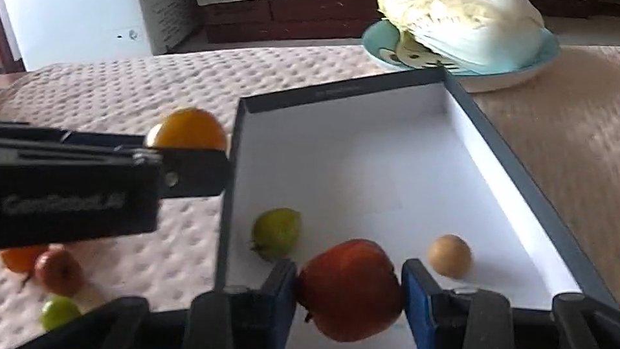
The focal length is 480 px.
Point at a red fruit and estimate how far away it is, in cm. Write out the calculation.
Position in the image: (347, 290)
Endpoints: (329, 250), (371, 336)
Size in pixels = sqrt((371 - 329)**2 + (336 - 250)**2) = 96 px
Actual size ~ 2.8 cm
Depth = focal length * actual size / size in pixels = 480 * 2.8 / 96 = 14.0 cm
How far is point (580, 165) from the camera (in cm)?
32.8
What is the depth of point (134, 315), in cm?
7.9
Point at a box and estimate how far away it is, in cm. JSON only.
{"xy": [398, 161], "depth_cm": 35.5}
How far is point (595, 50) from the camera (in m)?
0.499
